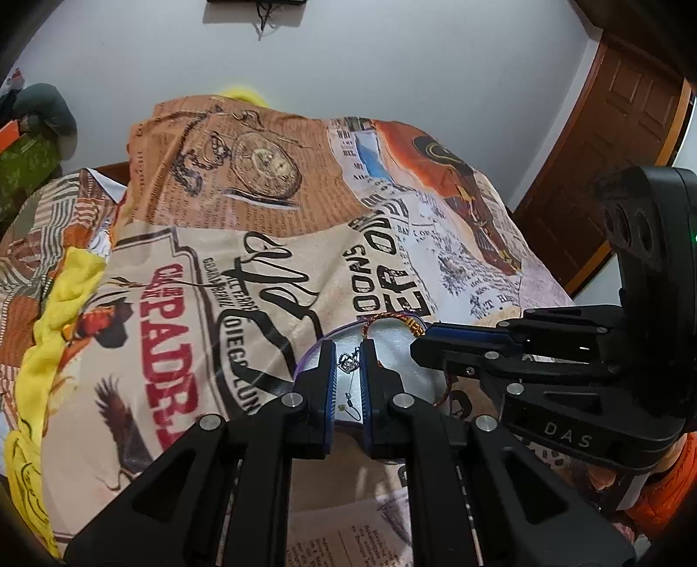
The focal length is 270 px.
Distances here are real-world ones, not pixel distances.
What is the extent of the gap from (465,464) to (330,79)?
1.30m

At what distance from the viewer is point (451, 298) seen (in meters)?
0.25

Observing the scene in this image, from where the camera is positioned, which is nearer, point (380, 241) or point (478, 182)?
point (380, 241)

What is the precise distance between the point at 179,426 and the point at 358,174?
19.45 inches

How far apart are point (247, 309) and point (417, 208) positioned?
25.8 centimetres

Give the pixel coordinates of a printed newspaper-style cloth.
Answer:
(261, 244)

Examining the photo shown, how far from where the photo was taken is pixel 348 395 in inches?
5.62

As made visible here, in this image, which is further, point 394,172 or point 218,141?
point 394,172

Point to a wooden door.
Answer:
(610, 144)

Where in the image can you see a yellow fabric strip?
(57, 305)

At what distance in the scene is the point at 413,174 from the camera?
0.52m

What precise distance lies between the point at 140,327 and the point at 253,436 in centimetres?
14.2

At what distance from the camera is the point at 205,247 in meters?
0.29

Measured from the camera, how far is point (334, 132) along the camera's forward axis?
0.56 metres

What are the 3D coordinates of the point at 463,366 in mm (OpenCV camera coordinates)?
(54, 40, 113)

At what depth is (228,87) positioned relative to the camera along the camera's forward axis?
833mm

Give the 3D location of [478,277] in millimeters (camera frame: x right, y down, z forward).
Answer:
(134, -4, 253)

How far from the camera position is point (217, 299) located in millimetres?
189

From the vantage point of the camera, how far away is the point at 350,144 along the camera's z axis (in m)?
0.56

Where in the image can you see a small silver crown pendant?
(348,362)

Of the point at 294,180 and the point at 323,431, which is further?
the point at 294,180
